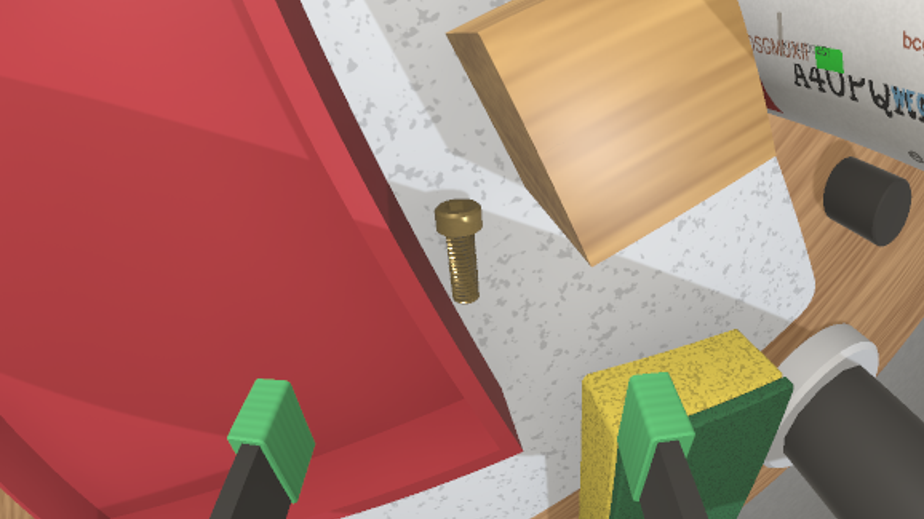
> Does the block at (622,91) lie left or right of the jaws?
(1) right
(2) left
1
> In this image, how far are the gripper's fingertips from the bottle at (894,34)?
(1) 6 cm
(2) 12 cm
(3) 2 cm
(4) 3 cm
2
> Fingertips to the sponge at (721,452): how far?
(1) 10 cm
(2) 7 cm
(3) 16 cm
1
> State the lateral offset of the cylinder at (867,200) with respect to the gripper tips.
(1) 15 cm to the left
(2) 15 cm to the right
2
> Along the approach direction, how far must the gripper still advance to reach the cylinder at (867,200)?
5 cm
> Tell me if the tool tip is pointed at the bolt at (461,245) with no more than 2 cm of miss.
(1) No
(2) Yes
1
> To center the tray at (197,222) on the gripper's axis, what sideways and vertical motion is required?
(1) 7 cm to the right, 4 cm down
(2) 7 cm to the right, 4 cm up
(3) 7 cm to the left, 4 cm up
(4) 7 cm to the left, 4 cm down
3
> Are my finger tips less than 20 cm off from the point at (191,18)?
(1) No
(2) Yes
2
